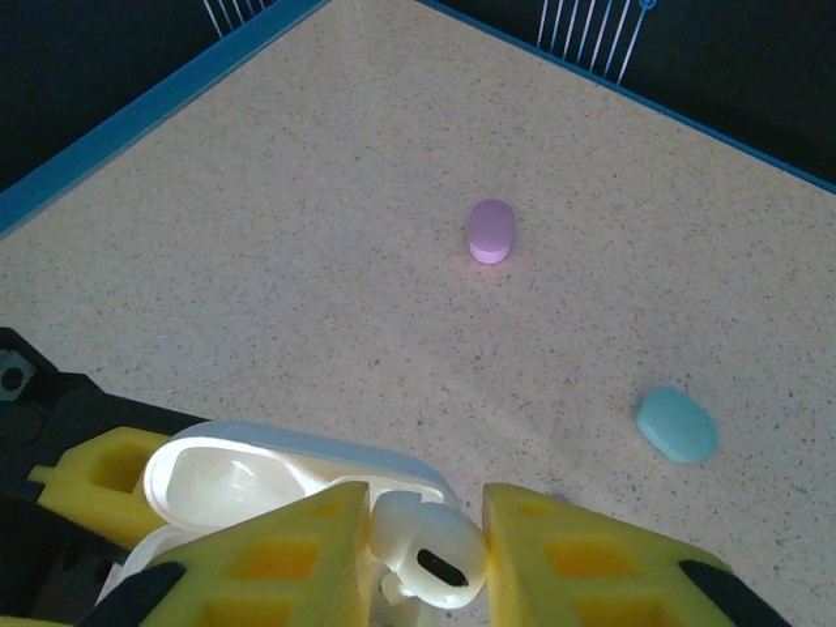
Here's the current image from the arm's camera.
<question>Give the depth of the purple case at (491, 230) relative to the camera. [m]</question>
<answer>roughly 0.459 m</answer>
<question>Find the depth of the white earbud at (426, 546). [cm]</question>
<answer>roughly 8.1 cm</answer>
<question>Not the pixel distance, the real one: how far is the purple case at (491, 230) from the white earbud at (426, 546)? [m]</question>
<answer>roughly 0.400 m</answer>
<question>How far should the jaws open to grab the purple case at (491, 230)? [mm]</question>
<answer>roughly 43 mm</answer>
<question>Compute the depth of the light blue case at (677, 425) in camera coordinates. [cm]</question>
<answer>roughly 37.4 cm</answer>
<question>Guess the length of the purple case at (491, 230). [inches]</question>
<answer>roughly 2.4 in</answer>
